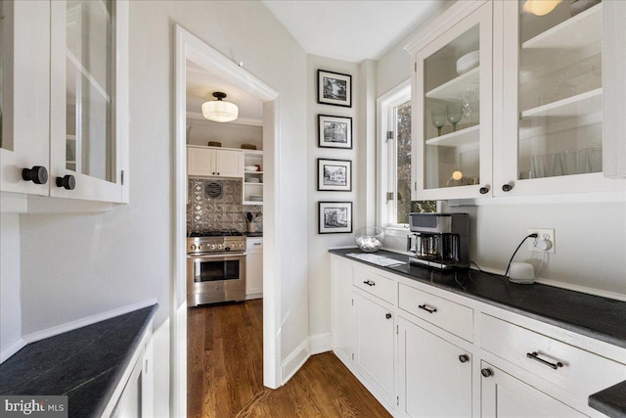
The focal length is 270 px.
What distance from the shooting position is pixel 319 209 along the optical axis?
2.53m

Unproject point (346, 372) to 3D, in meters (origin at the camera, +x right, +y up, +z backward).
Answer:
(0.28, -1.35, -2.21)

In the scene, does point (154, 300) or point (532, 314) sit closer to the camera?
point (532, 314)

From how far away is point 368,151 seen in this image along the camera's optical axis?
259 centimetres

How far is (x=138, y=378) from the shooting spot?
0.93m

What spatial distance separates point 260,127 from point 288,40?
255cm

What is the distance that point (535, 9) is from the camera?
3.84 ft

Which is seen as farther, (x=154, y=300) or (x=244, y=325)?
(x=244, y=325)

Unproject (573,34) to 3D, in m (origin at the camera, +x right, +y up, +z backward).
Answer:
(1.06, 0.71, -1.08)

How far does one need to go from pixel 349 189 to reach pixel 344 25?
4.53 feet

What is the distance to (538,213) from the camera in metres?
1.35

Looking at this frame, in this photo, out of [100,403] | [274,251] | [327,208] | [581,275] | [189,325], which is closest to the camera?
[100,403]

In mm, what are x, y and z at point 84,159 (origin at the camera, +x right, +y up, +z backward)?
(-631, 138, -737)

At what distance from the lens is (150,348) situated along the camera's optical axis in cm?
110

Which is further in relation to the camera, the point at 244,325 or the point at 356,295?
the point at 244,325

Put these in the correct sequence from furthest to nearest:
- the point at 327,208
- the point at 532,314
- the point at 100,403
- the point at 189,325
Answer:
the point at 189,325 → the point at 327,208 → the point at 532,314 → the point at 100,403

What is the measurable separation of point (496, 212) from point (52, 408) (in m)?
1.94

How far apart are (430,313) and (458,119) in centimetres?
112

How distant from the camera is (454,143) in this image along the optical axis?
63.2 inches

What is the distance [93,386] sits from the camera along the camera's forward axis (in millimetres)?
629

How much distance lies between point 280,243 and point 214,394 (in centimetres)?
117

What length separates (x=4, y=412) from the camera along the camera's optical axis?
55 centimetres

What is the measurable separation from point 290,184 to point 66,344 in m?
1.66
